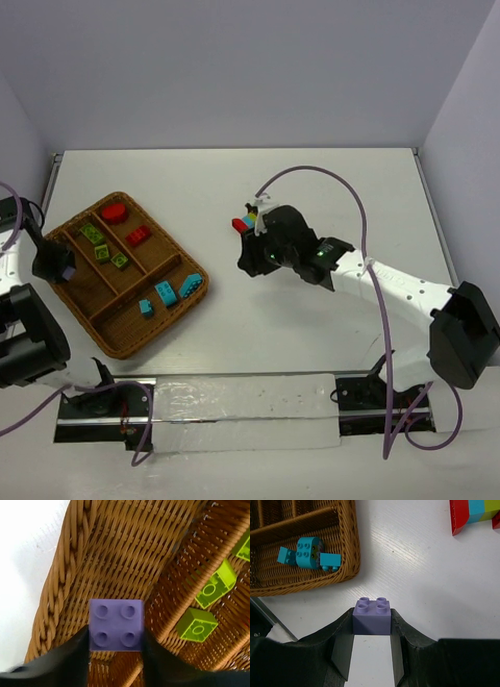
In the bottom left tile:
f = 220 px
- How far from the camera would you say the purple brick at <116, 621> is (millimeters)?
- 134 mm
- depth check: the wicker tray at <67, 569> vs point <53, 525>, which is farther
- point <53, 525>
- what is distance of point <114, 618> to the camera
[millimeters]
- 134 mm
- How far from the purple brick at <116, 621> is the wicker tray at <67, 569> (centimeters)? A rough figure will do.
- 5 cm
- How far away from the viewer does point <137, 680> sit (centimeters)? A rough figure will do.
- 27 cm
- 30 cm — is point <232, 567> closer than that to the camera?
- yes
